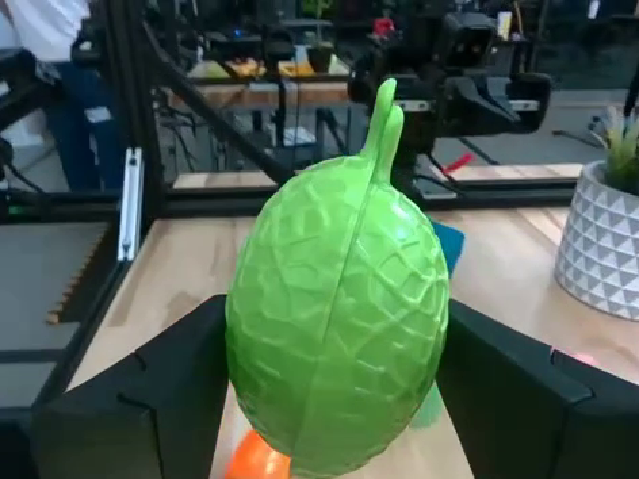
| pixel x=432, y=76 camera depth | 46.3 cm |
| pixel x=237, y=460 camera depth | 27.4 cm |
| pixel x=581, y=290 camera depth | 46.7 cm |
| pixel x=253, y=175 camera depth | 78.0 cm |
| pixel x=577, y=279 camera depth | 46.7 cm |
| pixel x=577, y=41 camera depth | 451.9 cm |
